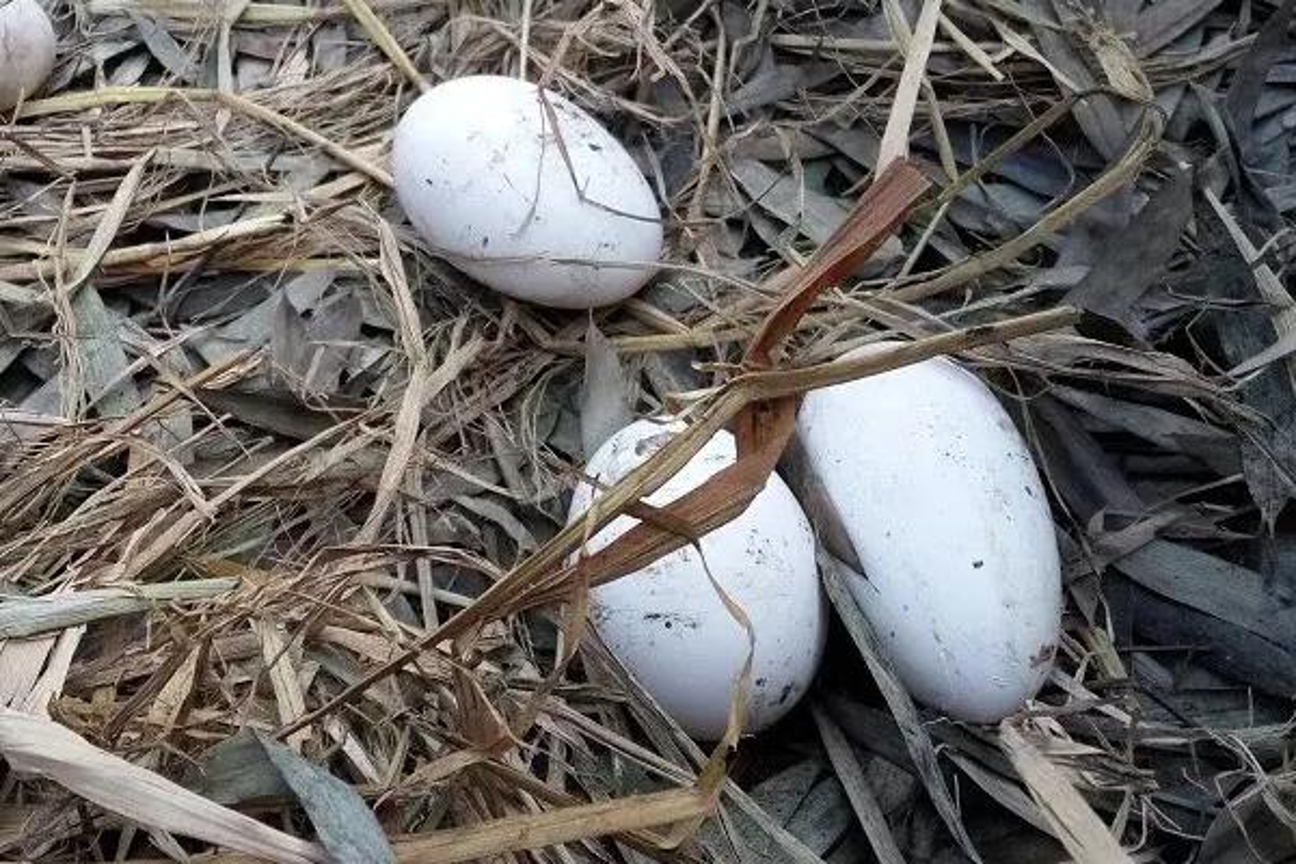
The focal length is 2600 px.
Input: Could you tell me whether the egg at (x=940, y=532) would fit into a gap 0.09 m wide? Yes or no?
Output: Yes
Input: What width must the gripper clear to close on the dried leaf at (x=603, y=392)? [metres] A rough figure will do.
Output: 0.01
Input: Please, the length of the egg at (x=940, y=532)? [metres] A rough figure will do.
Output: 0.07
